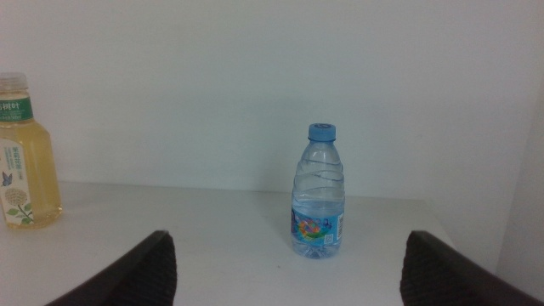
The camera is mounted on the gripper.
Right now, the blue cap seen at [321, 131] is 0.329 metres from the gripper tips.
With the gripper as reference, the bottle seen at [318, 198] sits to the right.
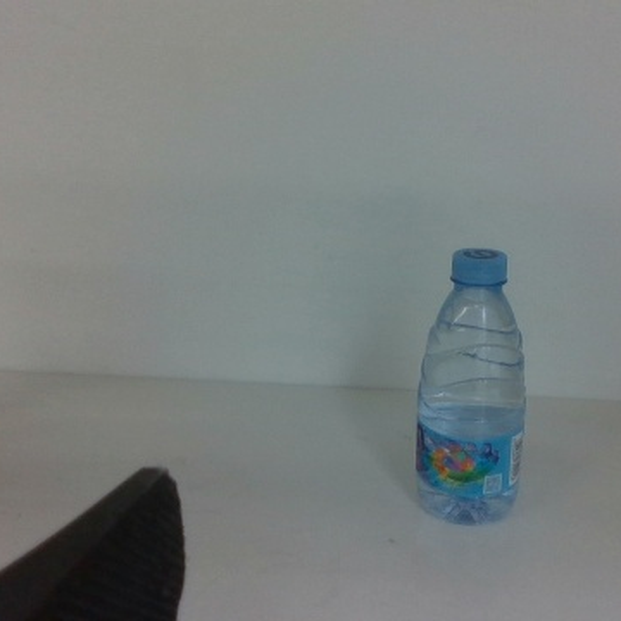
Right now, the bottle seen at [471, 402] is 0.344 metres from the gripper tips.
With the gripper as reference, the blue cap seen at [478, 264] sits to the right.
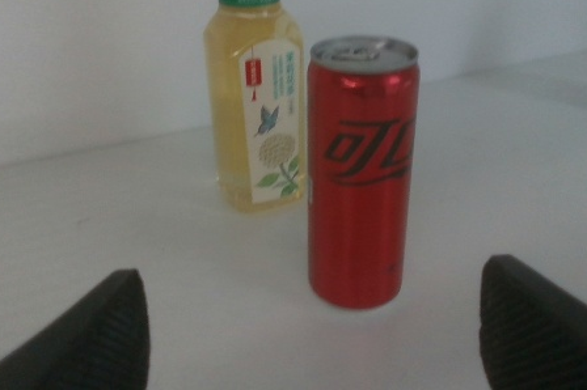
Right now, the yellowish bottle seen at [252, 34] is 0.276 metres from the gripper tips.
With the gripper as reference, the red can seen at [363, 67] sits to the right.
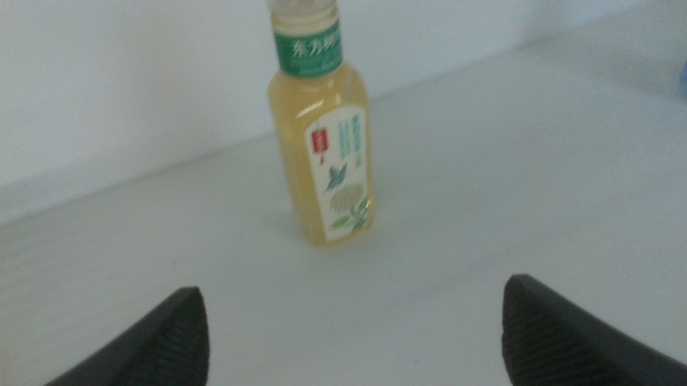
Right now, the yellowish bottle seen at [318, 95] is 0.192 metres from the gripper tips.
